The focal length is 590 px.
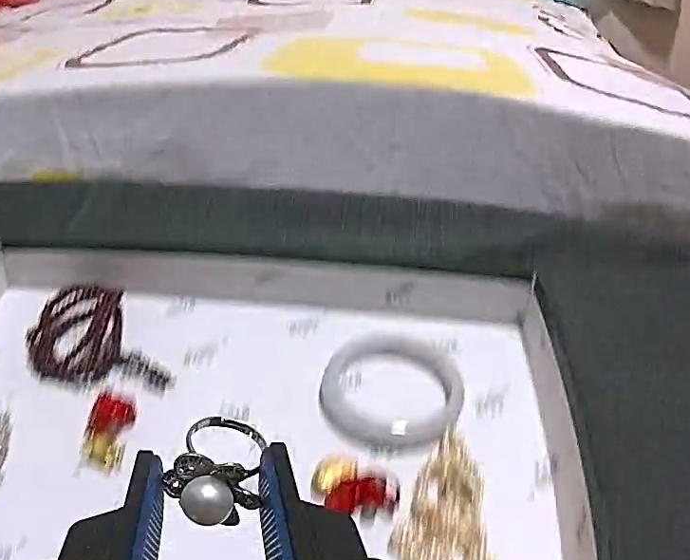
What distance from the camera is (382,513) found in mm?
221

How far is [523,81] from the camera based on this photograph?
1.674ft

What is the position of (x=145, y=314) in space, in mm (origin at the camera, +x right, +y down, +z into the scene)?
(-112, 19, 315)

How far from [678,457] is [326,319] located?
0.209 meters

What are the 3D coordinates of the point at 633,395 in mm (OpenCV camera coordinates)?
(165, 59, 294)

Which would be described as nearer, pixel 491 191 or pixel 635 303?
pixel 635 303

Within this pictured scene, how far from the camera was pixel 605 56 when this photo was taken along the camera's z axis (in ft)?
2.462

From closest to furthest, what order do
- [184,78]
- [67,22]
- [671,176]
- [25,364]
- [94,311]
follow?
[25,364] → [94,311] → [671,176] → [184,78] → [67,22]

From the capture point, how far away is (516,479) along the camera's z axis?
0.238 m

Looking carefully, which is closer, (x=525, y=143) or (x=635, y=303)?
(x=635, y=303)

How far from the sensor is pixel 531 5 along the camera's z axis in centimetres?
122.2

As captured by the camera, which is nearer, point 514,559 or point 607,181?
point 514,559

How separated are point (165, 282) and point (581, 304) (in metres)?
0.264

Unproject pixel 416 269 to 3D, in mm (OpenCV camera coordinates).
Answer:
(39, -6, 318)

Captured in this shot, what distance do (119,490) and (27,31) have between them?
99.7cm

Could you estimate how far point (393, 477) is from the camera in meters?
0.236

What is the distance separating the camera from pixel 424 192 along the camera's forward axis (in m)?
0.482

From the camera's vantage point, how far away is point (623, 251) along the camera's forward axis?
43.4cm

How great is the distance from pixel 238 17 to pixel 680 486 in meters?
0.816

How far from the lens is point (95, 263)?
320 millimetres

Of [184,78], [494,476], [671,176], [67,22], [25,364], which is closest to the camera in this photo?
[494,476]

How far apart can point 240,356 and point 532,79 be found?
413 millimetres

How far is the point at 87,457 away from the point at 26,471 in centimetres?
3.0
